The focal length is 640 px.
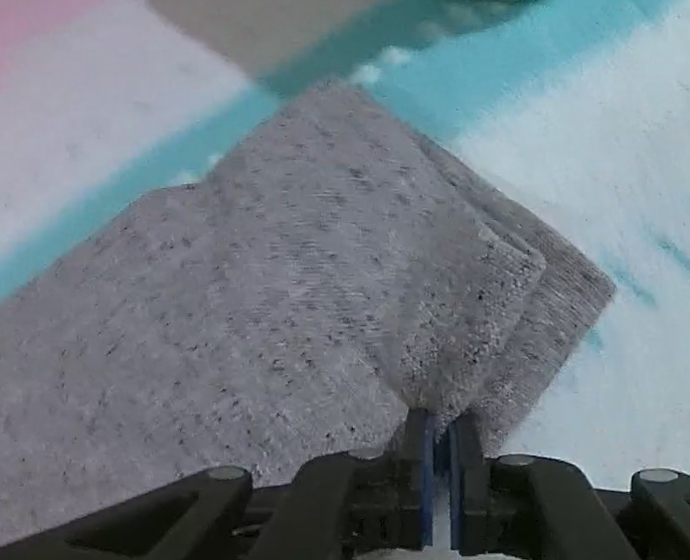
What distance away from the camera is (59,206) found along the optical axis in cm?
26.6

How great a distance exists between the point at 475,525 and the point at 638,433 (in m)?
0.09

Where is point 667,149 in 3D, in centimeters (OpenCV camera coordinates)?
(10.8, -4.5, 19.6)

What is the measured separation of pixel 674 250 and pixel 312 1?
21.5 cm

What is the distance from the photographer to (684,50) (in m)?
0.22

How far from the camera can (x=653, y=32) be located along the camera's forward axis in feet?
0.74

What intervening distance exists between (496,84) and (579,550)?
0.20 m

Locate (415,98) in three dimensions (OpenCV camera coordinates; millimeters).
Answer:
(26, -69, 237)

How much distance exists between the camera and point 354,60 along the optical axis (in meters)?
0.27

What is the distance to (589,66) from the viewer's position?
223 mm

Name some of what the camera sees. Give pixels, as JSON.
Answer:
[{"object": "pants", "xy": [293, 291]}]

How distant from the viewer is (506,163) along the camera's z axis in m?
0.21

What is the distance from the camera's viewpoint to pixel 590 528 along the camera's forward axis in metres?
0.07

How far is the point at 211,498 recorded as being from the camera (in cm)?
8.3

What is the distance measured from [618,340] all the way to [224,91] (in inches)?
7.87
